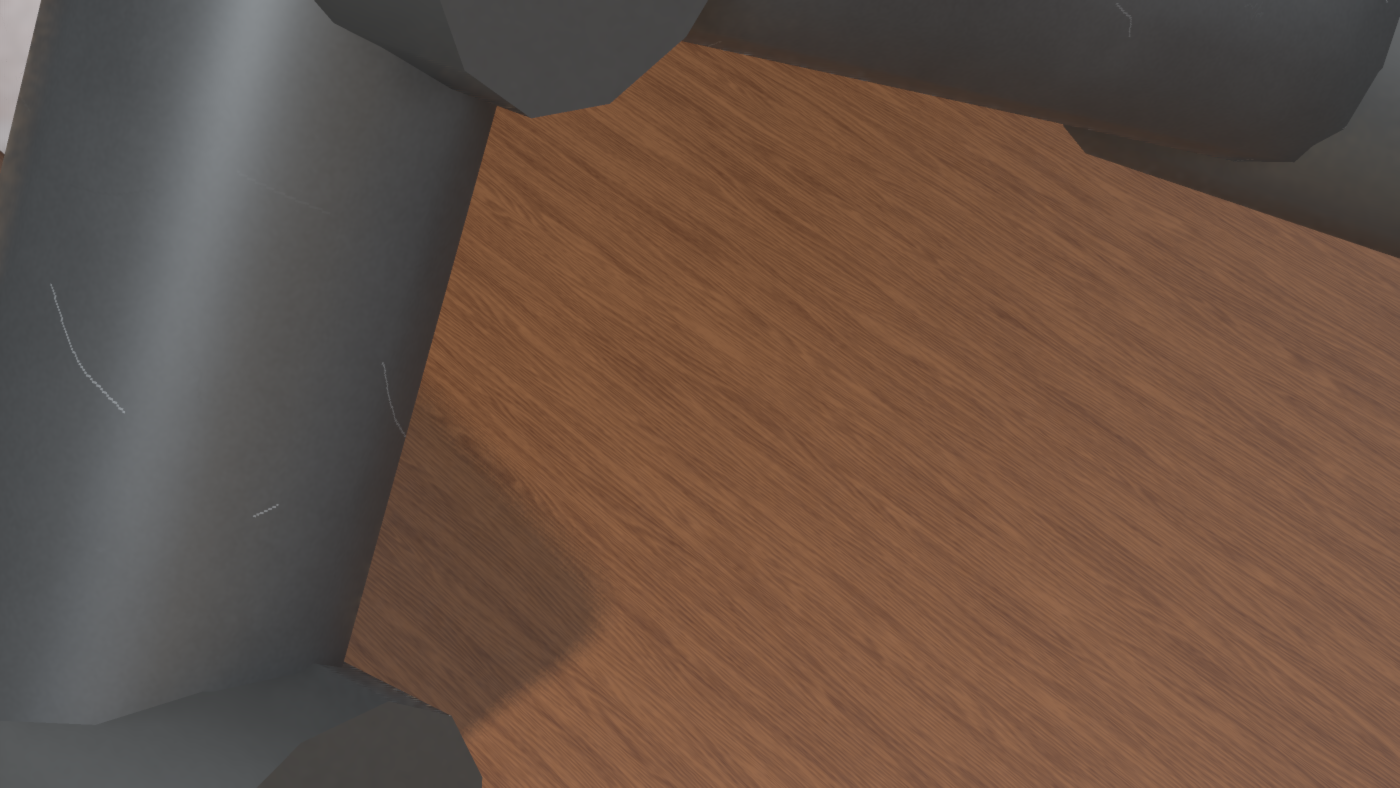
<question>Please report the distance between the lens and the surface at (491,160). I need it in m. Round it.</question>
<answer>2.3 m.</answer>
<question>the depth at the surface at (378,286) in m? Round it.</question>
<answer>0.3 m.</answer>
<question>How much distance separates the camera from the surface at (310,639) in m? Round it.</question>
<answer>0.3 m.</answer>
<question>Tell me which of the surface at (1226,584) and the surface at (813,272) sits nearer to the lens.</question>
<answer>The surface at (1226,584).</answer>
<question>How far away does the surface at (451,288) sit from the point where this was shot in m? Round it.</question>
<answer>2.2 m.</answer>
